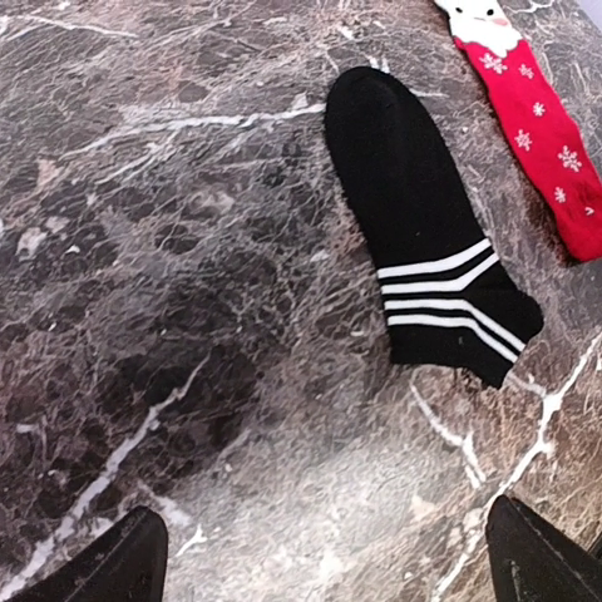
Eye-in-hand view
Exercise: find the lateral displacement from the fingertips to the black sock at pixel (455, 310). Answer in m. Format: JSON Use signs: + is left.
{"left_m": -0.068}
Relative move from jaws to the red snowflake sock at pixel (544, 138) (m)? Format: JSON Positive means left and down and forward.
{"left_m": -0.160, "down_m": -0.087, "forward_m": 0.230}
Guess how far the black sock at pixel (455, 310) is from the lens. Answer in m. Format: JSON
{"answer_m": 0.214}
